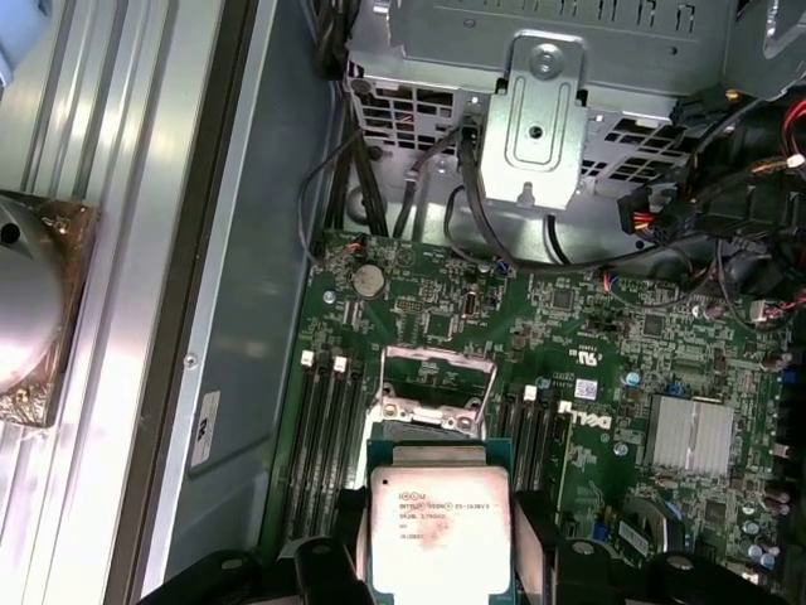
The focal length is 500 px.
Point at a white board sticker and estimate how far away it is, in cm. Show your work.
Position in the image: (208, 429)
Endpoints: (198, 464), (211, 392)
Size in the image = sqrt((211 - 198)**2 + (464 - 392)**2) = 73 px
Physical size ~ 3.1 cm
Distance from the camera = focal length * physical size / size in the image = 500 * 3.1 / 73 = 21.2 cm
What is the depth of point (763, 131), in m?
0.235
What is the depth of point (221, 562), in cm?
10.1
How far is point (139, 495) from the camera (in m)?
0.166
